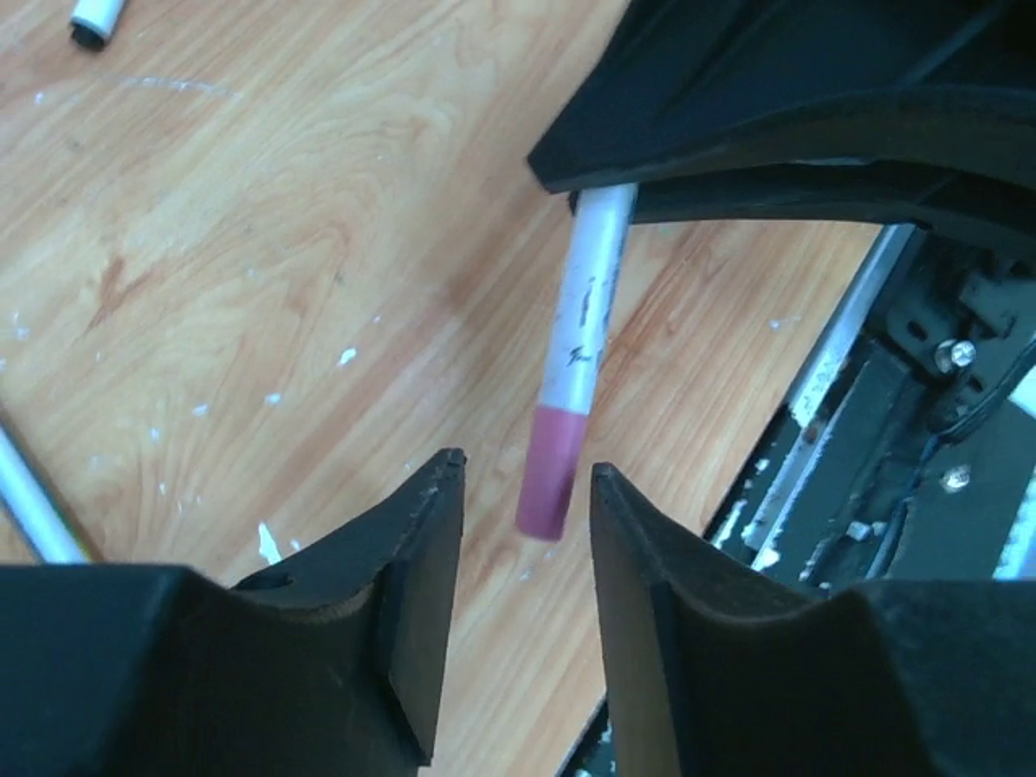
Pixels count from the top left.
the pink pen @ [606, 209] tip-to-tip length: 0.08 meters
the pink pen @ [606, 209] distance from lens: 0.14 meters
